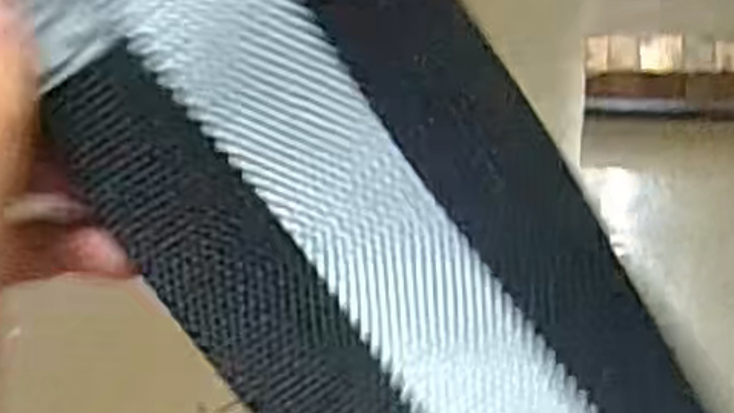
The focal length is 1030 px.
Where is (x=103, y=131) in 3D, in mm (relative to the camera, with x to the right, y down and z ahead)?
(-46, -13, 195)

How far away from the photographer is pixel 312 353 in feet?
0.652

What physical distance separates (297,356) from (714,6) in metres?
0.594

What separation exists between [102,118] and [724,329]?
386 mm

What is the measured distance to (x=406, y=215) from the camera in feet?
0.651

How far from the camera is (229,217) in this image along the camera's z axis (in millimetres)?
198

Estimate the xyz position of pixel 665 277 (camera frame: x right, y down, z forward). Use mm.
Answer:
(159, 37, 531)

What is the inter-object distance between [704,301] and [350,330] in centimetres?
36.3

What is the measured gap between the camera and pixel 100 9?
0.191 m

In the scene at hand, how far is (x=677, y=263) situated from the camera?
54.1 cm

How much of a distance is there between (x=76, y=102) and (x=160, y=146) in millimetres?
16

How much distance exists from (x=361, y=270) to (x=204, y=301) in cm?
3.0

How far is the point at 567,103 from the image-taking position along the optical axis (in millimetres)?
654

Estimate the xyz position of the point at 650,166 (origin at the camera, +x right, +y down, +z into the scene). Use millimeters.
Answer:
(171, -25, 609)

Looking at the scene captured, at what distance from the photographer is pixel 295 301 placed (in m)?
0.199

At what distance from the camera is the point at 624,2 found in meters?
0.718

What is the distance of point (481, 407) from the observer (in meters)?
0.201
